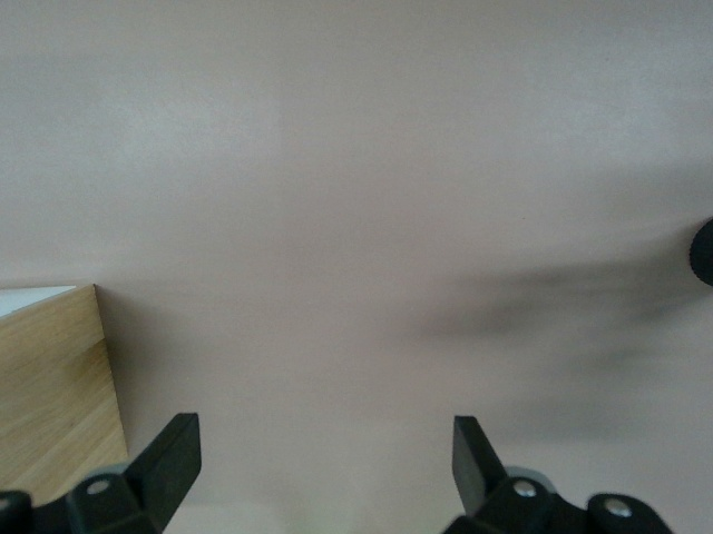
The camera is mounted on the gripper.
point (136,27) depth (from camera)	479 millimeters
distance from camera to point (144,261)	539 millimeters
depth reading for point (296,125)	498 millimeters
